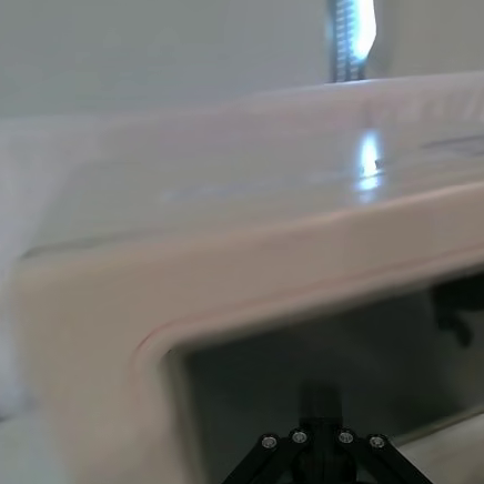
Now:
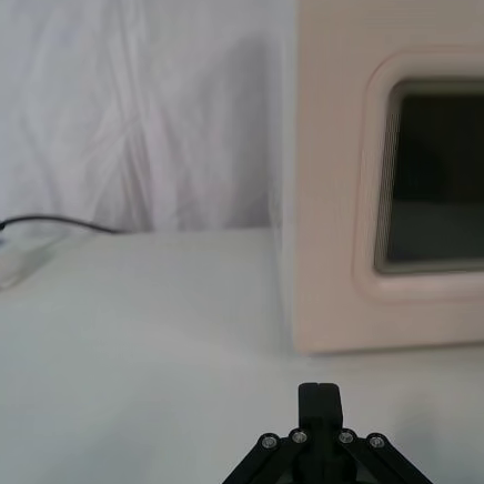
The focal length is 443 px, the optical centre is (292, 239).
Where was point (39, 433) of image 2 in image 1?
out of view
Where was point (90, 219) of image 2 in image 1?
out of view
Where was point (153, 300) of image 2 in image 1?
out of view
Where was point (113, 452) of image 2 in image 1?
out of view
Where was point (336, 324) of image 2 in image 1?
out of view
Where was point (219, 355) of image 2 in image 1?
out of view
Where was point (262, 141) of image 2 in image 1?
hidden
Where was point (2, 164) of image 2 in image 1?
out of view
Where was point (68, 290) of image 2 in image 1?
out of view
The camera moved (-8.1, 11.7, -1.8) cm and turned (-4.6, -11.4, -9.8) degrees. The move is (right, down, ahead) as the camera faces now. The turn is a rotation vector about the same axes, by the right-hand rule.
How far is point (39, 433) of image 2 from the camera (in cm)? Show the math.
Match in image 1: out of view, so can't triangulate
Depth ≈ 26.4 cm
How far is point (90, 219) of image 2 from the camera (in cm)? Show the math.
Match in image 1: out of view, so can't triangulate
Depth ≈ 60.3 cm
